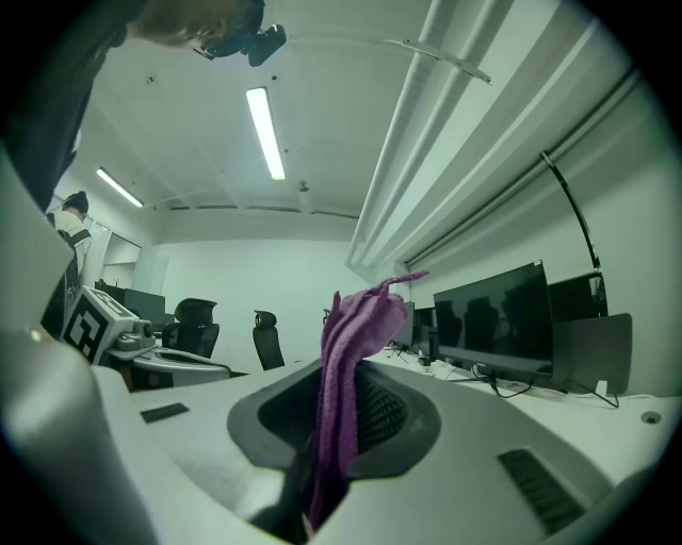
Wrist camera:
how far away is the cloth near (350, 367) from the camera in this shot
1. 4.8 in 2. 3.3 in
2. 3.3 in
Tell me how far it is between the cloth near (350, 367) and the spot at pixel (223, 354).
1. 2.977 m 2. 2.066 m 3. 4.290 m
1. 2.977 m
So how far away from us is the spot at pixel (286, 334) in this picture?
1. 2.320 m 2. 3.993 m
1. 2.320 m
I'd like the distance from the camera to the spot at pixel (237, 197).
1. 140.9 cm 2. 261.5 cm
2. 261.5 cm
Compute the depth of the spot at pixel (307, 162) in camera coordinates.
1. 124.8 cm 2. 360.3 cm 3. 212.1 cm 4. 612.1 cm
3. 212.1 cm
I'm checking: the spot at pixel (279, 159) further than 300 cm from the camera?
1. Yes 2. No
2. No
